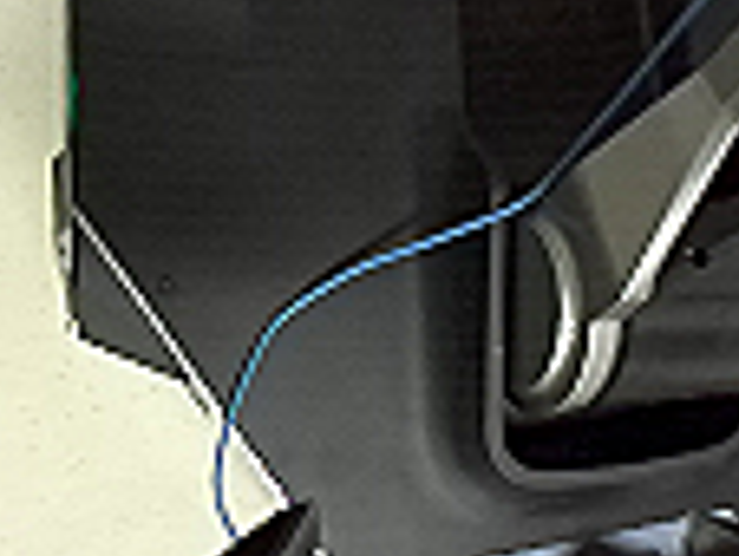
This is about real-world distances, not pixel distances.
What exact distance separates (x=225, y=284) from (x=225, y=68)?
0.123 meters

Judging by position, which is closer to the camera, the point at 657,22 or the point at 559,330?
the point at 559,330

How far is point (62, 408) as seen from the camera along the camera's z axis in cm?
60.3

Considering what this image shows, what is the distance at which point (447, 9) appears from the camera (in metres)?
0.372

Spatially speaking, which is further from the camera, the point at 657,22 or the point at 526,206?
the point at 657,22

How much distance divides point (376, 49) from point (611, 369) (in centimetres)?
23.0

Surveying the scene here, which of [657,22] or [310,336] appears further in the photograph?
[657,22]

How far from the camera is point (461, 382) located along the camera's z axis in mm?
345

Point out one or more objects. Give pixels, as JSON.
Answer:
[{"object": "thin blue cable", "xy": [336, 284]}]

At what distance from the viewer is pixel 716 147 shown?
9.27 inches

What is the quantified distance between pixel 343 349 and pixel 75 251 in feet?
0.497

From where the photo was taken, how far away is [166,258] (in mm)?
323

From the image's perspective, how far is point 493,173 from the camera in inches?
13.26

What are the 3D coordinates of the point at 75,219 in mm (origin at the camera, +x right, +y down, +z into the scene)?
(-151, -30, 314)

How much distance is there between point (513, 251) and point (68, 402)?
1.603 ft

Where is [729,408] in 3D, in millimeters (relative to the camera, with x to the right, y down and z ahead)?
(254, 92, 407)

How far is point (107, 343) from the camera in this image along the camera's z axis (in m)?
0.343

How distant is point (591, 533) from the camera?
0.378m
